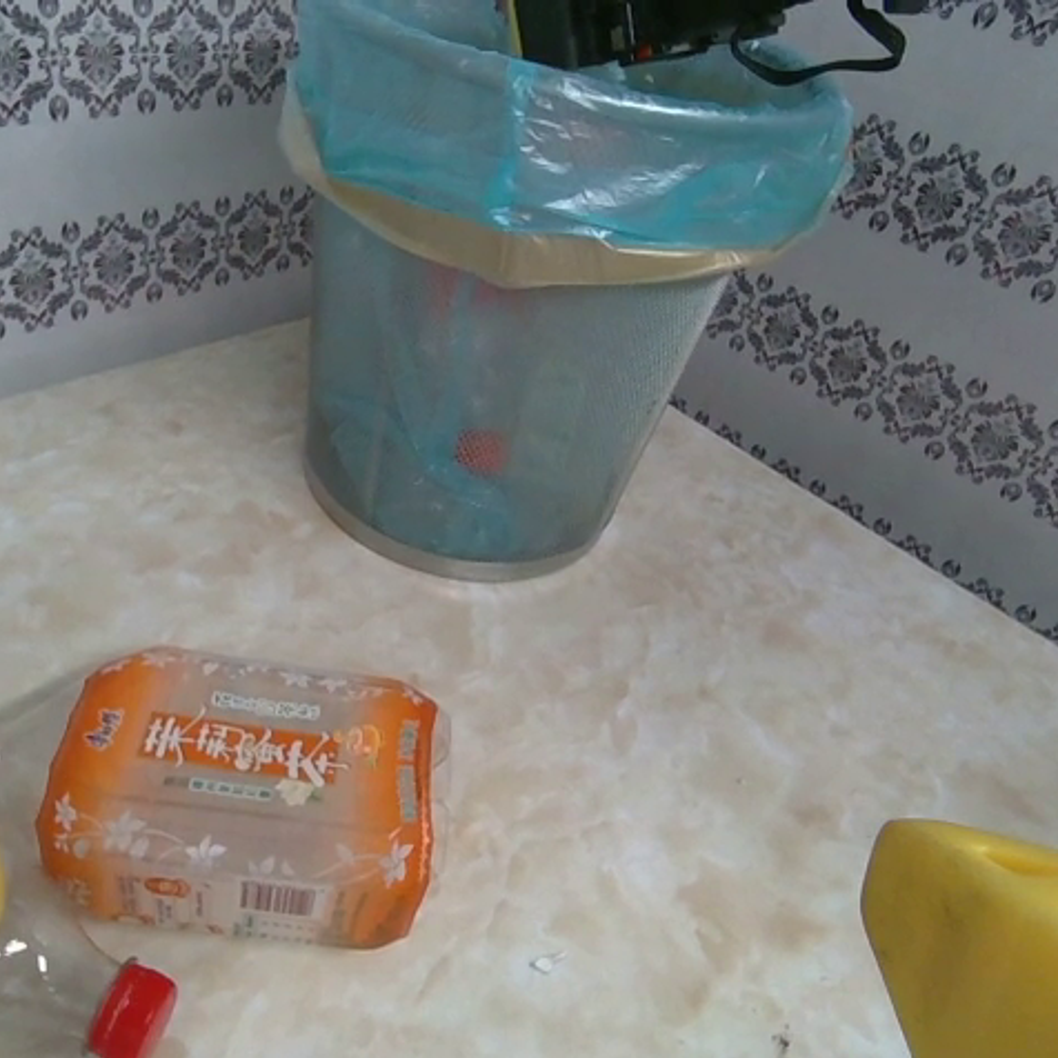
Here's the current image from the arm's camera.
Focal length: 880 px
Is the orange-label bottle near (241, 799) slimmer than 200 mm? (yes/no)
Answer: Yes.
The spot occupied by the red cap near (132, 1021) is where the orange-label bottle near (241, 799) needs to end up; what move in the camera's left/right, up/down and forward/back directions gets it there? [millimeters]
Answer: Left: 30 mm, down: 65 mm, back: 29 mm.
